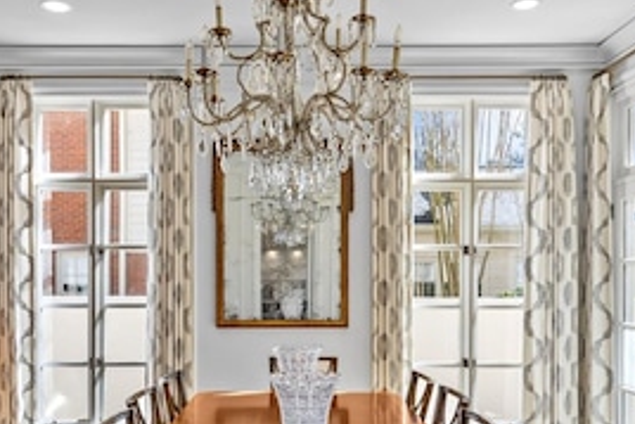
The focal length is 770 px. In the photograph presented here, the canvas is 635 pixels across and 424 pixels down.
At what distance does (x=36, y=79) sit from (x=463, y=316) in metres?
3.41

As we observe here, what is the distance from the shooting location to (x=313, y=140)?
9.56 ft

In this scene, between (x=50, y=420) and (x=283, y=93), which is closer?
(x=283, y=93)

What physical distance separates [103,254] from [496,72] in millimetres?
3041

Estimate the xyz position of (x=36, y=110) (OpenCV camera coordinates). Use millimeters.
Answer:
(-2015, -716, 5535)

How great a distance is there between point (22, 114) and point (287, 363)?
3268 millimetres

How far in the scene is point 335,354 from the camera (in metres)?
5.21

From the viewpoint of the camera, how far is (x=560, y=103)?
17.6 feet

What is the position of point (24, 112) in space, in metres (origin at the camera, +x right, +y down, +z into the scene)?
(-2.01, -0.67, 5.30)

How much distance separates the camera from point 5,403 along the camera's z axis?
5.12 m

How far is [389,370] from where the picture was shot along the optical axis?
5164 millimetres

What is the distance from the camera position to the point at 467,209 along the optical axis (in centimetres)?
555

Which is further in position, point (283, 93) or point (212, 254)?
point (212, 254)

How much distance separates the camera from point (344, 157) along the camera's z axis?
10.0 ft

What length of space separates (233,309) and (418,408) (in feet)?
5.61

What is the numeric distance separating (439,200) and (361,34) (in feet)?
9.70

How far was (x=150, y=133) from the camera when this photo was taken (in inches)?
211

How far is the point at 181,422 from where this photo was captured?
316cm

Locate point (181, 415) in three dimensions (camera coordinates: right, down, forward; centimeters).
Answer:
(-60, 90, 331)

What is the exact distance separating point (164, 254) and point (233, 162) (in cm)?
80
